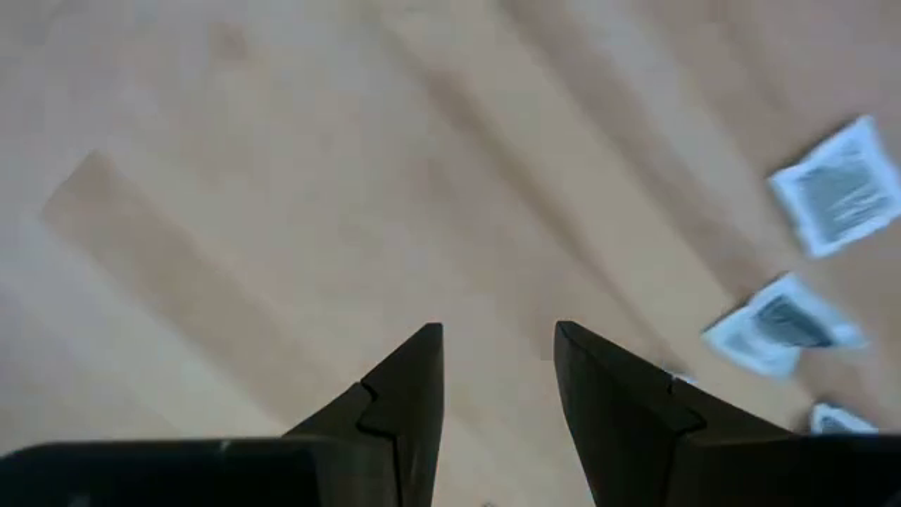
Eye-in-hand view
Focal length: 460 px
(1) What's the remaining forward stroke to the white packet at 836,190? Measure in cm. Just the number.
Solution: 12.2
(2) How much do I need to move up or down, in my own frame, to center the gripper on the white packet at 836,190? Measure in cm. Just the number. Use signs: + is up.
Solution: +1.1
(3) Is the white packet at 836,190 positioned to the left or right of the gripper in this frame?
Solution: right
